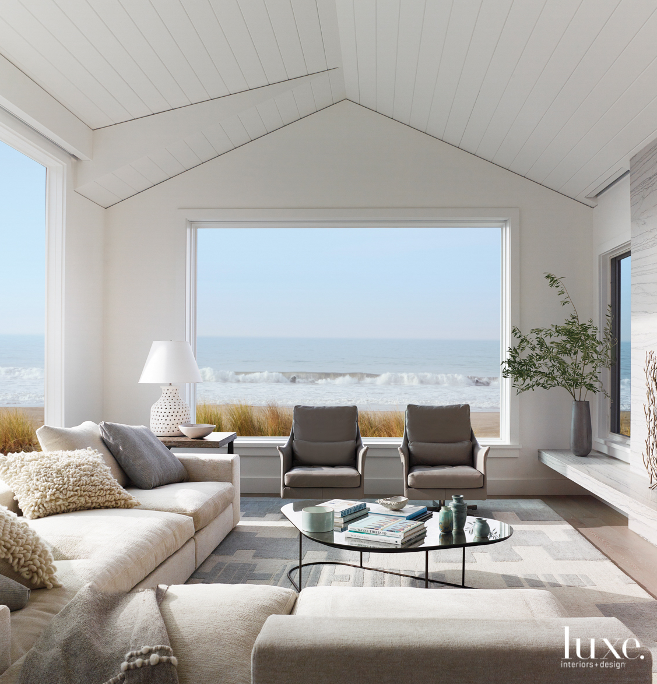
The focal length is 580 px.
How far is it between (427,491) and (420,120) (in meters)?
3.24

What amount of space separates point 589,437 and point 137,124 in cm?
462

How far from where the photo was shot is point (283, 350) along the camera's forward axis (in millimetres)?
5899

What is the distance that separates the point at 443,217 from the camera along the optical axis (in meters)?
5.37

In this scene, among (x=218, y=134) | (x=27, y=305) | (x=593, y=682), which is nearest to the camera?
(x=593, y=682)

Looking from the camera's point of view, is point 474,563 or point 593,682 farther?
point 474,563

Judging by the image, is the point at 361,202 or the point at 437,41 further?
the point at 361,202

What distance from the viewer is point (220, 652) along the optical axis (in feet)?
5.28

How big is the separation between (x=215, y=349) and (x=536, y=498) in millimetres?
3332

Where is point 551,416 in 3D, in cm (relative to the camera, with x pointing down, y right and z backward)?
(69, 206, -533)

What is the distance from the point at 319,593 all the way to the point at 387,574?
145cm

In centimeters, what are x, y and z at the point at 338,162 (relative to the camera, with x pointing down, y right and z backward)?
(-169, 10, -544)

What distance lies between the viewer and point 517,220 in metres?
5.33

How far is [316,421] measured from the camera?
4862 millimetres

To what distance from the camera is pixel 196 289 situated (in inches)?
225

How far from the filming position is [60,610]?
178 cm

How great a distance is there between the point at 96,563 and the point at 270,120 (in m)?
4.17

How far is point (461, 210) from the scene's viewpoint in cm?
535

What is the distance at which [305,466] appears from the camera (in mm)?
4625

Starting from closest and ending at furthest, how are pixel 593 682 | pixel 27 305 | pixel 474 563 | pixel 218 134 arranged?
1. pixel 593 682
2. pixel 474 563
3. pixel 27 305
4. pixel 218 134

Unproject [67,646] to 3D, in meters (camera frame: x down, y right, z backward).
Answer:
(0.80, -0.68, -1.52)

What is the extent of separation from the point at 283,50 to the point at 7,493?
3.56 meters

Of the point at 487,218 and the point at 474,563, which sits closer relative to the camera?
the point at 474,563
